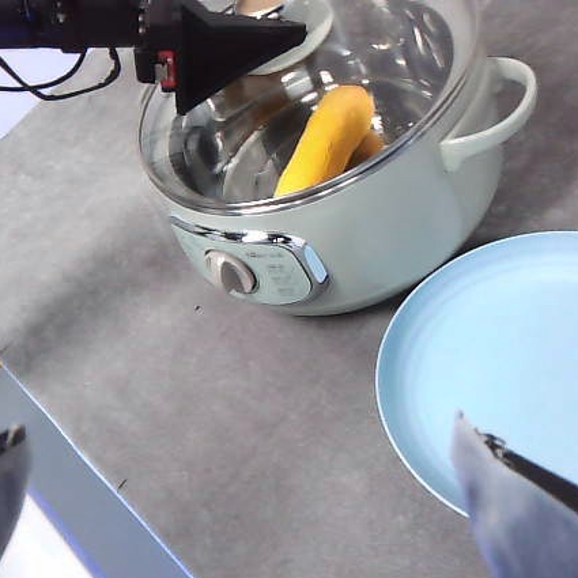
Is the lid seen at x=216, y=157 at a distance of less than 0.25 m from the tips of the gripper fingers?
=> no
How far off is the round knob seen at x=231, y=275 from the hand's fingertips? Use a full sentence.
=> The Euclidean distance from the gripper fingertips to the round knob seen at x=231, y=275 is 0.283 m.
distance left right from fingers to the plate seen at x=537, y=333? Use a full sentence.
=> The sideways correction needed to align the end effector with the plate is 0.183 m right.
How far is it, along the gripper's heading, from the fingertips to the plate? Use a full sentence.
=> In the gripper's forward direction, the gap from the tips to the plate measures 0.243 m.
